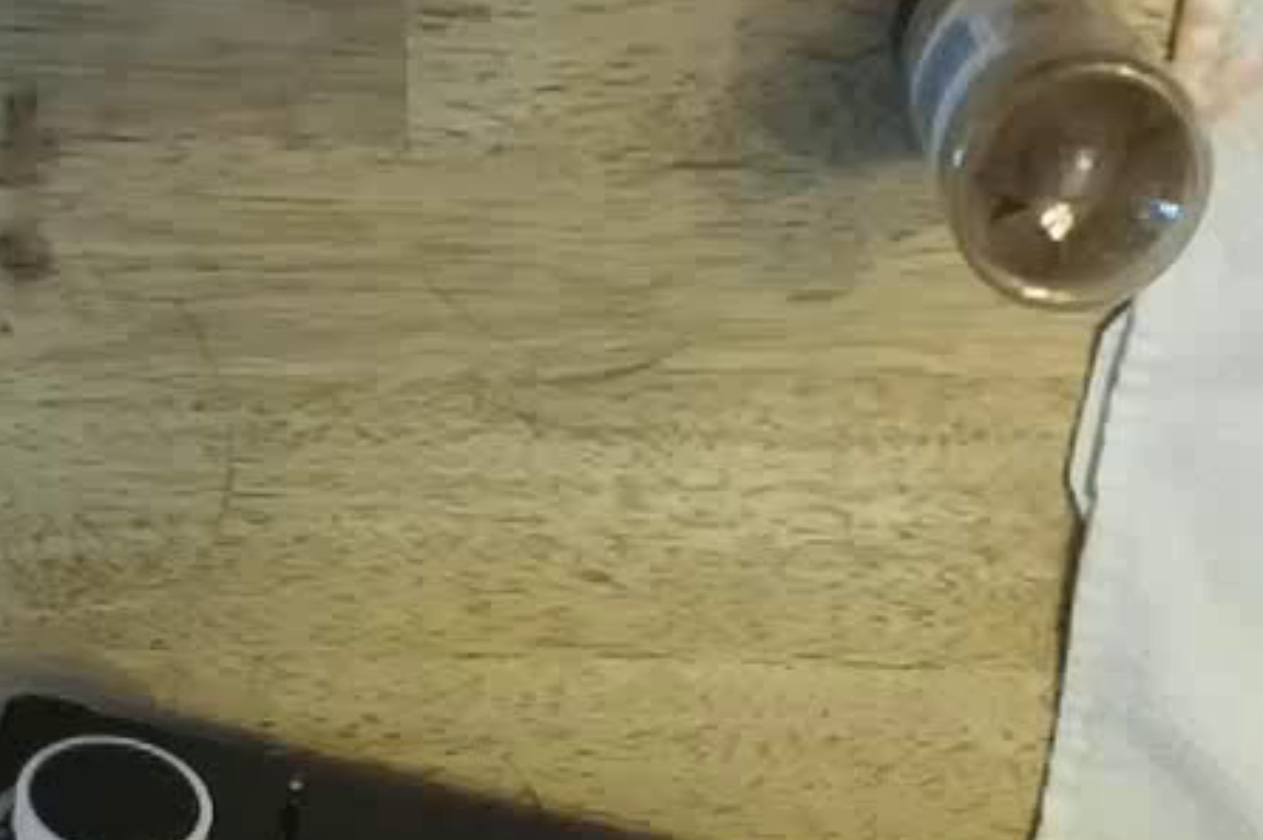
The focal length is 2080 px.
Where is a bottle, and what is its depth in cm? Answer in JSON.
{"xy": [1051, 117], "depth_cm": 35.3}
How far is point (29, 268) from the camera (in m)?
0.470
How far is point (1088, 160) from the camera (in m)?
0.356
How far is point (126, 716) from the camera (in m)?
0.528
